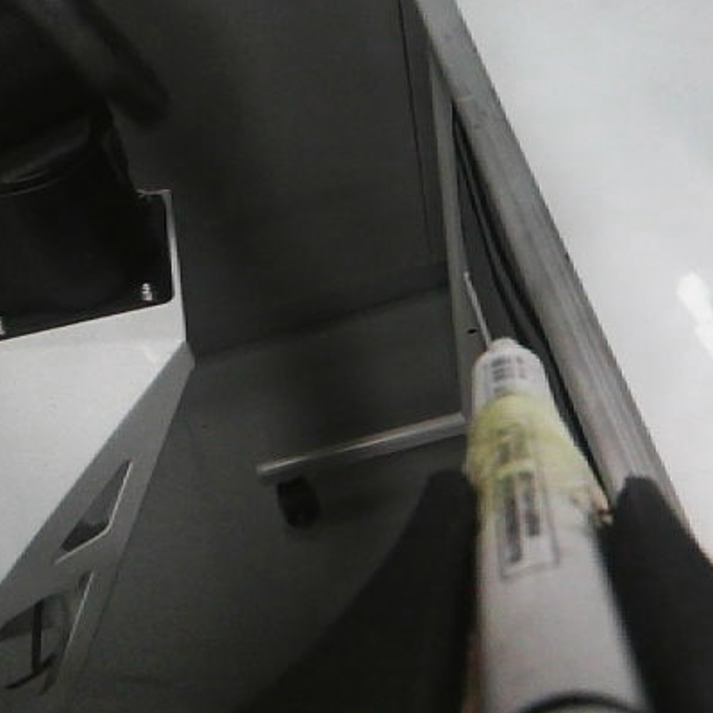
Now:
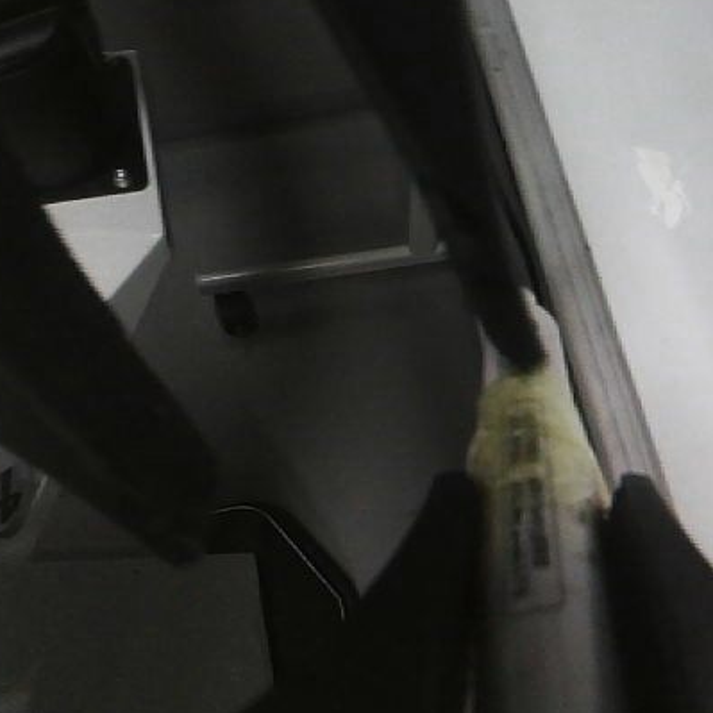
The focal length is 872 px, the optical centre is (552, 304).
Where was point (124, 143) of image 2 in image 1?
[152, 262]
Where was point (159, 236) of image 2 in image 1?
[182, 341]
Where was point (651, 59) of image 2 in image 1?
[601, 72]
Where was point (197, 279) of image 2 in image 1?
[258, 469]
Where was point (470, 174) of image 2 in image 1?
moved
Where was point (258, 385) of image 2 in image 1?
[320, 572]
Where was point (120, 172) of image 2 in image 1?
[147, 286]
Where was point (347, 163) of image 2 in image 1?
[399, 344]
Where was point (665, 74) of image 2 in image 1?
[615, 80]
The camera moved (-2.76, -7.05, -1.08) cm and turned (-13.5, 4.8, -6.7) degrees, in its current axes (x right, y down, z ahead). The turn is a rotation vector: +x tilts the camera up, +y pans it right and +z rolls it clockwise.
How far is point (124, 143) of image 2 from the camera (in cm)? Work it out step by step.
In image 1: (152, 262)
Lens distortion: small
Without the rotation = (152, 262) rotated by (13.5, -4.8, 6.7) degrees = (59, -13)
Disparity in y = -13 − 143 = -156 px
Pixels from centre = -13 − 304 = -317 px
Depth = (focal length × move down − pixels from centre × move ahead) ÷ disparity = (872 × (-7.05) − (-317) × (-1.08)) ÷ (-156) = (-6147.6 − 342.36) ÷ (-156) = -6489.96 ÷ (-156) = 41.6 cm
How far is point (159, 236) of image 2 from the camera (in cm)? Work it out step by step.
In image 1: (182, 341)
Lens distortion: small
Without the rotation = (182, 341) rotated by (13.5, -4.8, 6.7) degrees = (92, 80)
Disparity in y = 80 − 236 = -156 px
Pixels from centre = 80 − 304 = -224 px
Depth = (focal length × move down − pixels from centre × move ahead) ÷ disparity = (872 × (-7.05) − (-224) × (-1.08)) ÷ (-156) = (-6147.6 − 241.92) ÷ (-156) = -6389.52 ÷ (-156) = 41.0 cm
